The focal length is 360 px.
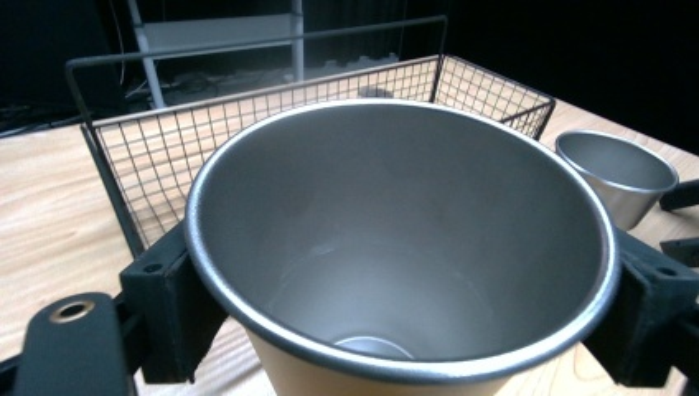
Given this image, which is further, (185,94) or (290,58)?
(290,58)

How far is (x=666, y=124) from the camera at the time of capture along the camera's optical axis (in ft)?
3.037

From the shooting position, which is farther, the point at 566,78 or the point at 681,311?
the point at 566,78

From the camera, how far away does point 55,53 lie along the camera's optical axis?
1308mm

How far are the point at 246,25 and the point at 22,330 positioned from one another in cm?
172.1

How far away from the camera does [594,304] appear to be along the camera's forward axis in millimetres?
50

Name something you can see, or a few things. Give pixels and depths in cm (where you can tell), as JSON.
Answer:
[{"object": "short cup", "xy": [619, 174], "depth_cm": 27.9}, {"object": "black wire basket", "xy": [229, 108]}]

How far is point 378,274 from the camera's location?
0.134 meters

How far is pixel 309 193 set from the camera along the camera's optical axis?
0.102 m

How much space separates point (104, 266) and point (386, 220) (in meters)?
0.227

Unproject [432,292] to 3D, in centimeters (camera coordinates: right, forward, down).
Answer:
(2.9, 12.2, 3.3)

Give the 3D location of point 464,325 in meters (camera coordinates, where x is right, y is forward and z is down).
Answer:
(0.034, 0.105, 0.038)

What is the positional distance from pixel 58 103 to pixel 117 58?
5.267 ft

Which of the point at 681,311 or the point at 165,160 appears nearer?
the point at 681,311

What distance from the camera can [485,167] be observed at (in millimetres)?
89

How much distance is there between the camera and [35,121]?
1.536 metres

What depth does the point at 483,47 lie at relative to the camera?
135.5cm

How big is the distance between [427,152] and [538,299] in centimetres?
4.4
